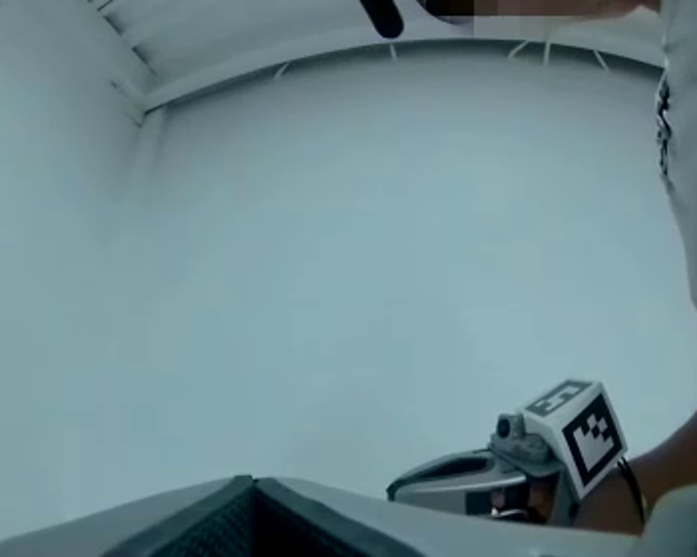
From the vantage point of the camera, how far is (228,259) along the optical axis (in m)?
1.18

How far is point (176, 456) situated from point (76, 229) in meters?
1.16

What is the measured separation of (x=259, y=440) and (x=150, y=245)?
3.477ft

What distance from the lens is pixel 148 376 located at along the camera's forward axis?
3.278ft

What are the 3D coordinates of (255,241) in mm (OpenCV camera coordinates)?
(-371, -160, 1205)

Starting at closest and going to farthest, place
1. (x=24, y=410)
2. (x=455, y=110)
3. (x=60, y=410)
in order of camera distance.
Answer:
(x=24, y=410), (x=60, y=410), (x=455, y=110)

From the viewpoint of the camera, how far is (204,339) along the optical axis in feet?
3.46

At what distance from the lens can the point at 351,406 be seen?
0.94 m

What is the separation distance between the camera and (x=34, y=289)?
80.0cm

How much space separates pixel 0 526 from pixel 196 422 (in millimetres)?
951

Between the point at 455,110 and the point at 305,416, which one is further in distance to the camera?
the point at 455,110

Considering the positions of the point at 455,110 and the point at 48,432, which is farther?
the point at 455,110

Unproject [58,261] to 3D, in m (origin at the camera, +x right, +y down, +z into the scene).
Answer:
(-1.240, -0.139, 0.937)

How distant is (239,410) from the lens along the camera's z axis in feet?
3.08

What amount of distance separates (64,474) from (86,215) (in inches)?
50.55

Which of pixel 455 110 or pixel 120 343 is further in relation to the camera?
pixel 455 110

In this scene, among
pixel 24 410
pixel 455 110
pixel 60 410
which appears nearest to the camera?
pixel 24 410

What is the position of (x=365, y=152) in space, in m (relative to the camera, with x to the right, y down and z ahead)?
(0.089, -0.552, 1.342)

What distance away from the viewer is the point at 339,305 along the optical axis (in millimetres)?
1081

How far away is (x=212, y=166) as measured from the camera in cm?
140.5

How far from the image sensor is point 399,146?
1.34 m

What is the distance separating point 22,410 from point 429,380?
5.075ft

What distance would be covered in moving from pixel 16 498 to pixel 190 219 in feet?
4.83
